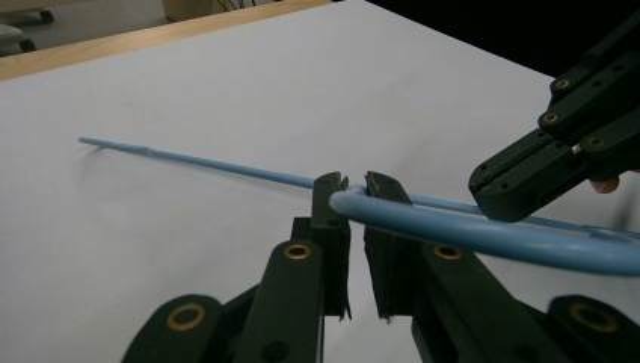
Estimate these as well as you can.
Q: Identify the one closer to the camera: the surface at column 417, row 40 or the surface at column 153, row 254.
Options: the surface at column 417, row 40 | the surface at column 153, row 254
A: the surface at column 153, row 254
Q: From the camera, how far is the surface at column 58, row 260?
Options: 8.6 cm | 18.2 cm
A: 18.2 cm
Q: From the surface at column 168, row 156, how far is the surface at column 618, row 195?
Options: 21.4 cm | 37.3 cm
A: 37.3 cm
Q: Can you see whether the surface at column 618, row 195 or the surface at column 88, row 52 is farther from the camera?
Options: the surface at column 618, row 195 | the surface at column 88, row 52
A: the surface at column 88, row 52
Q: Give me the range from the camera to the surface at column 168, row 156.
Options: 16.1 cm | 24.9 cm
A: 24.9 cm
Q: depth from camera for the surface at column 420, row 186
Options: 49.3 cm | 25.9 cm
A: 25.9 cm
